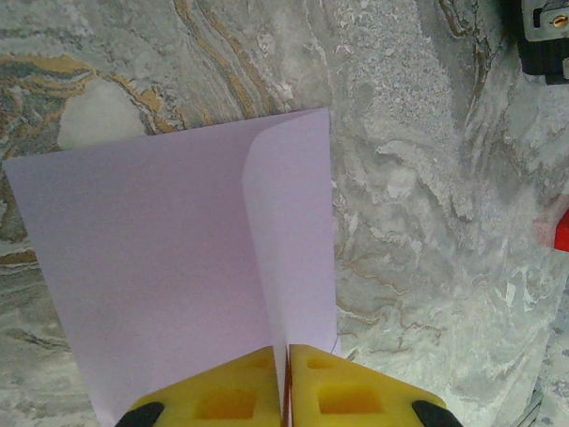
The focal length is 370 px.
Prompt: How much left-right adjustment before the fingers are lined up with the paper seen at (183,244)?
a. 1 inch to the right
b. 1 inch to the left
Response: b

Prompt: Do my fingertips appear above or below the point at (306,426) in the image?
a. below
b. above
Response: b

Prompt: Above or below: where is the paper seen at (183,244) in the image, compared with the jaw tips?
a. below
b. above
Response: b

